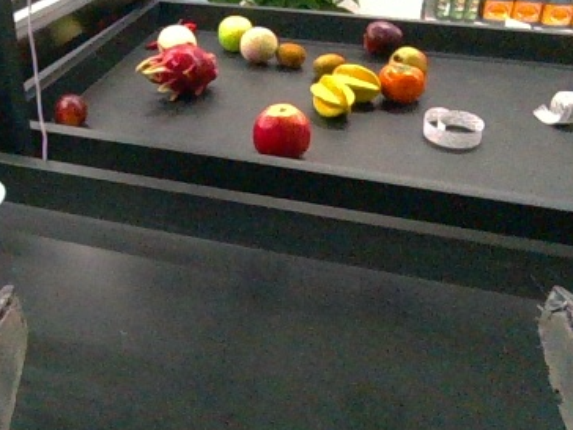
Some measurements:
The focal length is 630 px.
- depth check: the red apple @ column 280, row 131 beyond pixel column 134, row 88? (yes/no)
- No
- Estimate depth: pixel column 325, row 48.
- 1449mm
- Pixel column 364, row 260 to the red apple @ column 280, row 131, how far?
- 286mm
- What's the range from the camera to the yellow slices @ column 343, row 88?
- 1144mm
